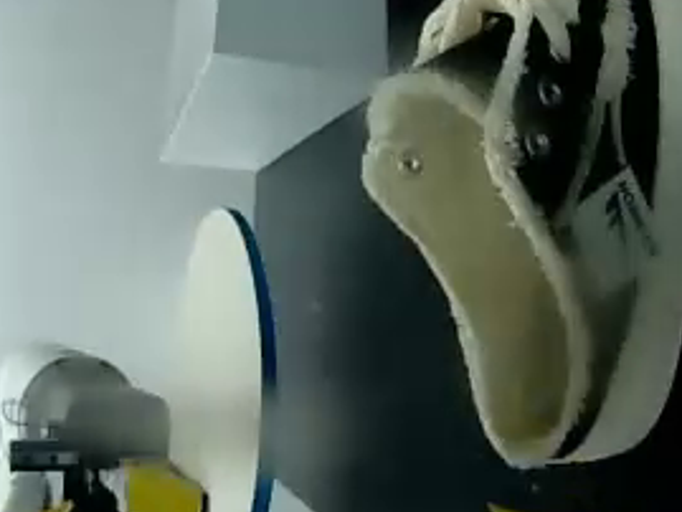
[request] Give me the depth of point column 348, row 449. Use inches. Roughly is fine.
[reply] 17 inches
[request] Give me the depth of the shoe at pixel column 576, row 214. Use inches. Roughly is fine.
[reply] 6 inches
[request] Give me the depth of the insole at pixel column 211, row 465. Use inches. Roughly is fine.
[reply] 7 inches
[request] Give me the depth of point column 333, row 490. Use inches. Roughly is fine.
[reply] 18 inches
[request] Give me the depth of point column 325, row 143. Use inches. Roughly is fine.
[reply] 21 inches
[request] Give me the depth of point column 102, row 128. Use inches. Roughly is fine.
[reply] 57 inches
